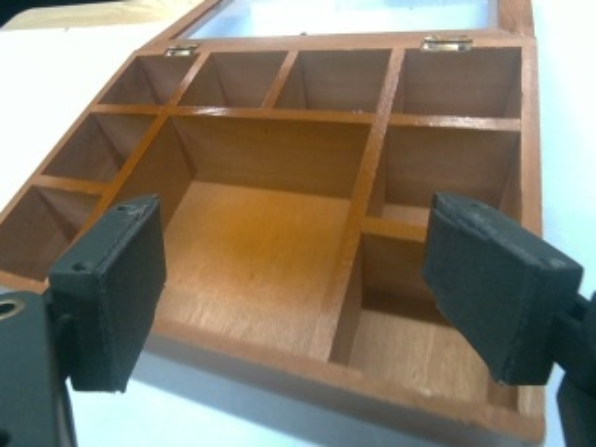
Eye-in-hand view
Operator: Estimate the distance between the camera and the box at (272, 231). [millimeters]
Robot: Around 233 mm
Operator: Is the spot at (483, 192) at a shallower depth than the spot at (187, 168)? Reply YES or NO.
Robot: YES
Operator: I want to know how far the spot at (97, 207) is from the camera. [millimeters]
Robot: Around 200 mm
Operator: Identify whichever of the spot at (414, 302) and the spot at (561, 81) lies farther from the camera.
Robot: The spot at (561, 81)
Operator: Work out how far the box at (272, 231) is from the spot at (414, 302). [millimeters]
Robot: Around 85 mm
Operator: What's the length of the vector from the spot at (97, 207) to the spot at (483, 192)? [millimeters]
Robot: Around 197 mm
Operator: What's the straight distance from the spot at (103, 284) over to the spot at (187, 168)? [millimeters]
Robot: Around 202 mm
